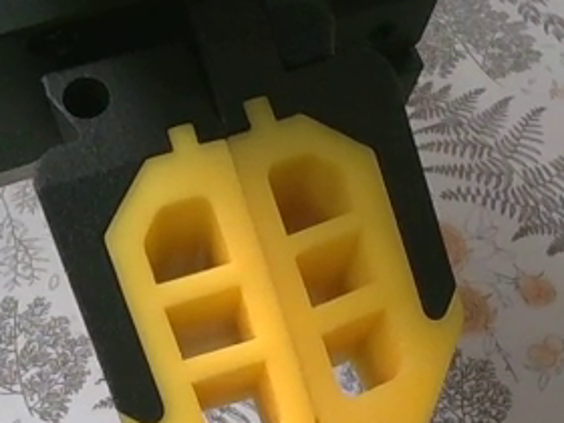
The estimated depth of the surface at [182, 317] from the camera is 11 cm.
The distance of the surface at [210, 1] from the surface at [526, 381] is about 29 cm.
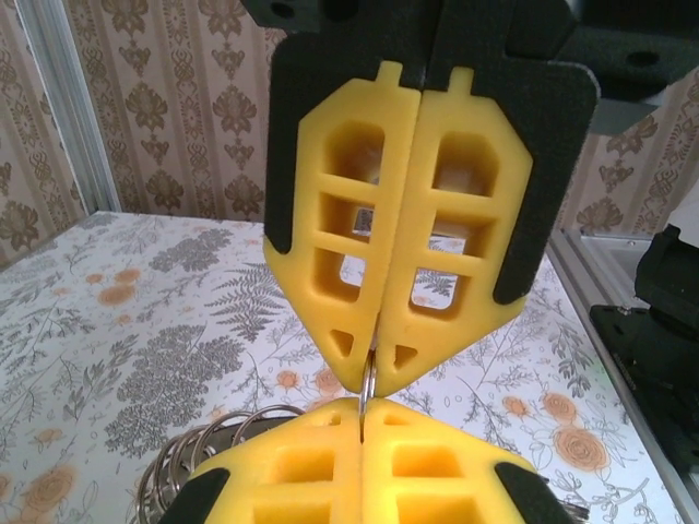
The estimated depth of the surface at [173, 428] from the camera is 34 cm.
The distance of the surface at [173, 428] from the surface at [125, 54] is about 55 cm.
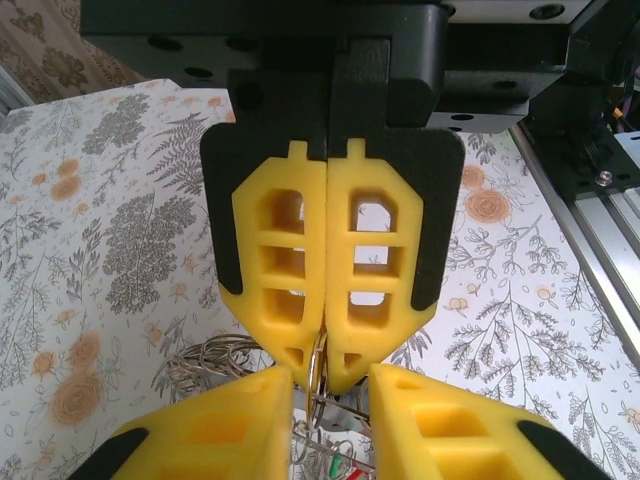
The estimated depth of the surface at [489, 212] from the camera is 36 cm.
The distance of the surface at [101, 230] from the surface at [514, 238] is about 43 cm.
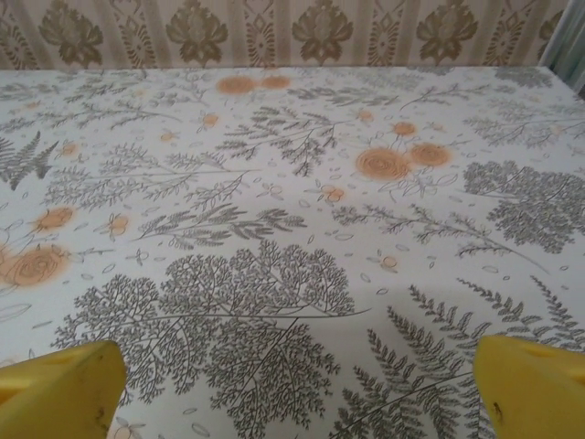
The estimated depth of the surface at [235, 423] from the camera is 16 cm.
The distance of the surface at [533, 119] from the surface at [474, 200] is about 14 cm.
